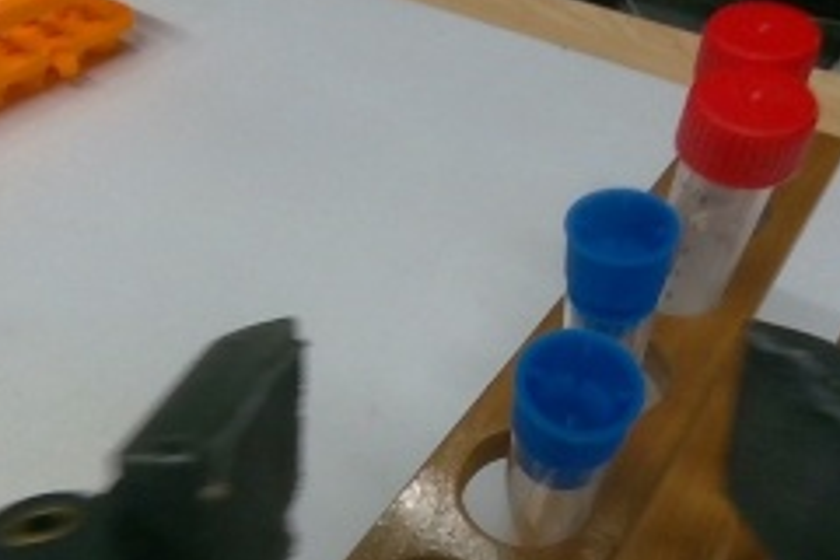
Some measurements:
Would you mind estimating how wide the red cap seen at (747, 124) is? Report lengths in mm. About 20 mm.
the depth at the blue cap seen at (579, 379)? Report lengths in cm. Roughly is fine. About 10 cm.
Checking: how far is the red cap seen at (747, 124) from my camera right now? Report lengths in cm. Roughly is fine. About 12 cm.
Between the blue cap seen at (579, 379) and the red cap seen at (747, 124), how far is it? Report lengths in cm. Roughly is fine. About 5 cm.
